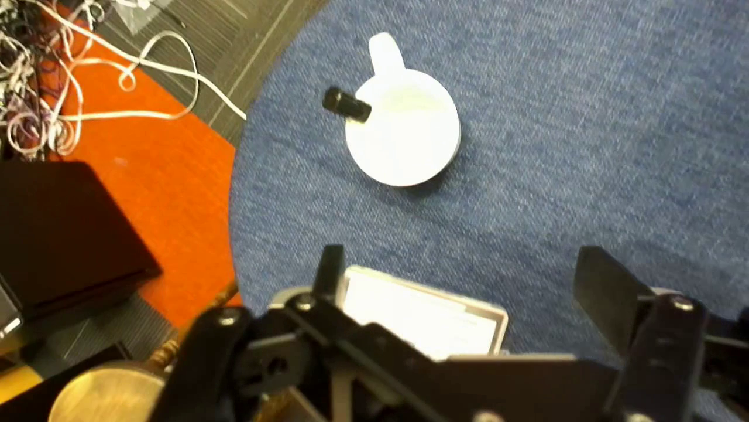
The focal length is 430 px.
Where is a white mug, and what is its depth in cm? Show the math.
Location: (404, 141)
Edge pixels: (360, 87), (443, 169)
Size in pixels = √((443 - 360)² + (169 - 87)²) = 117 px
Real size ≈ 8.9 cm
Depth = focal length × real size / size in pixels = 430 × 8.9 / 117 = 32.7 cm
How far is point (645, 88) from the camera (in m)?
0.389
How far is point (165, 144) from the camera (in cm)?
120.3
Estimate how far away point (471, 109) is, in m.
0.421
